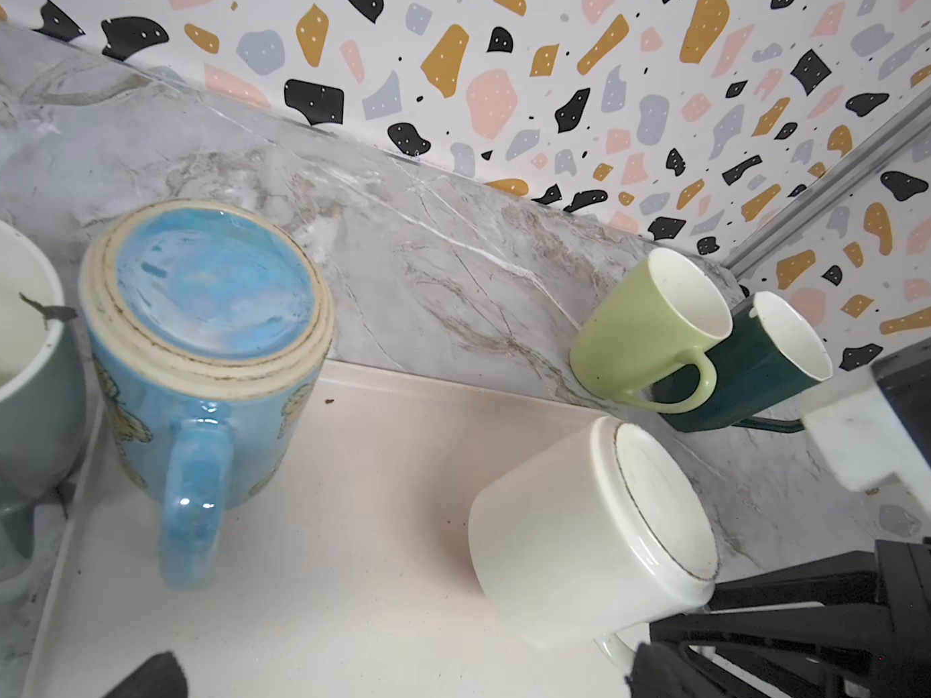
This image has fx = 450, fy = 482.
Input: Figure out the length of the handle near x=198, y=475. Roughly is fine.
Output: 6 cm
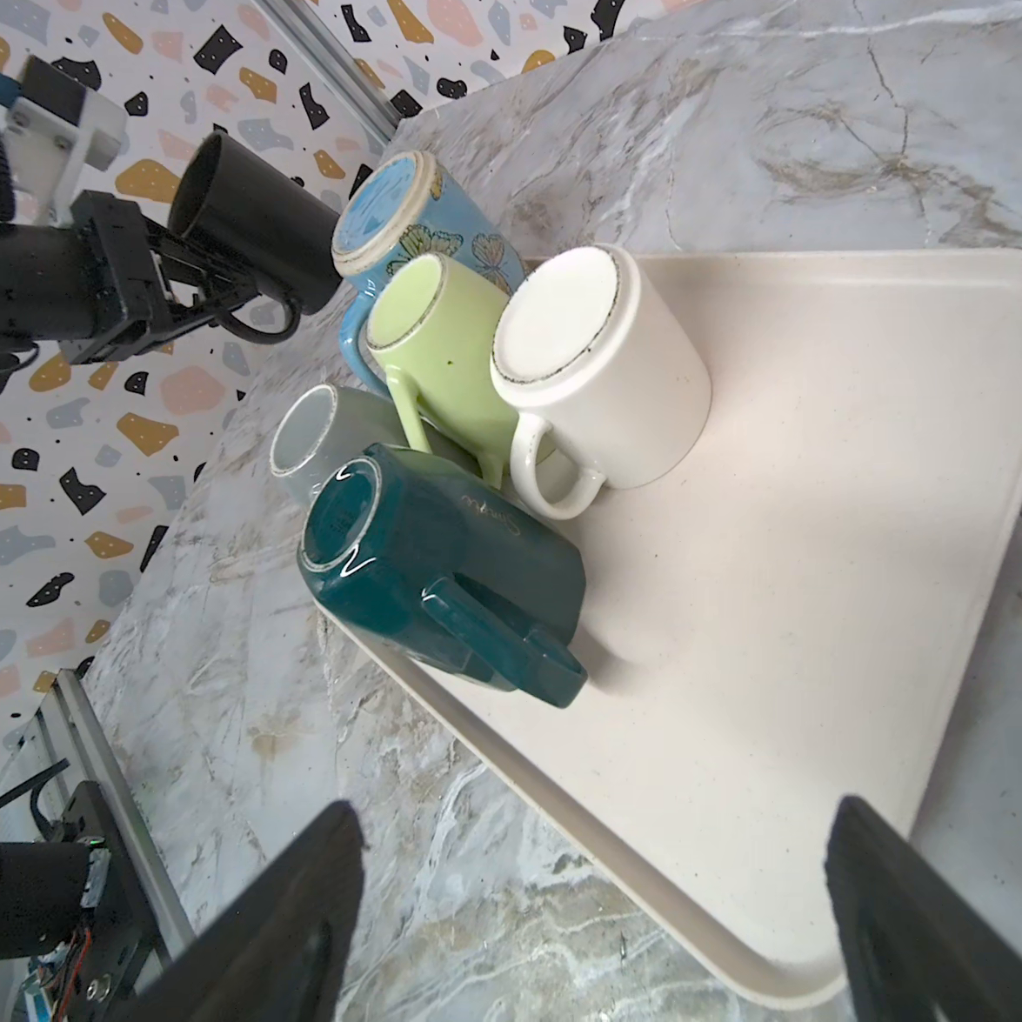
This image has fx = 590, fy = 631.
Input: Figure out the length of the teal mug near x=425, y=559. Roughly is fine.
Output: 13 cm
